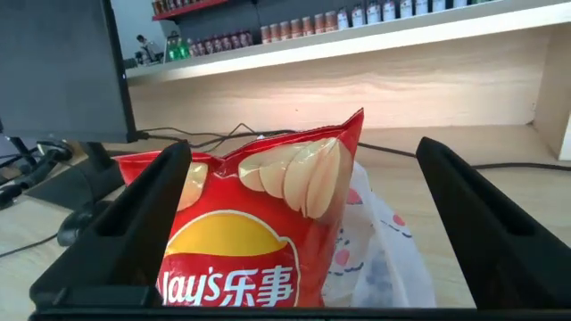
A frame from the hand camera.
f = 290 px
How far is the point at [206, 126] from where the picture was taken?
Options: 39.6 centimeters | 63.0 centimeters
63.0 centimeters
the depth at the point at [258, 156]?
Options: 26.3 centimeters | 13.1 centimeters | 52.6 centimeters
13.1 centimeters
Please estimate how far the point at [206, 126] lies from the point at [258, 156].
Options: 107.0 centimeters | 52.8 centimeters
52.8 centimeters
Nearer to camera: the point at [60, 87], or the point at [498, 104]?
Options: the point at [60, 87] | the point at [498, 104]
the point at [498, 104]
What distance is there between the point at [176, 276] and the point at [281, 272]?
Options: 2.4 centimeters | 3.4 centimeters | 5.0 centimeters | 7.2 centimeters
5.0 centimeters
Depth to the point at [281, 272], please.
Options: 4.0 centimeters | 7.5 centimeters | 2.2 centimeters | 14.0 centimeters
14.0 centimeters
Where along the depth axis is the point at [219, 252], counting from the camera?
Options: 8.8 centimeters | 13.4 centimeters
13.4 centimeters
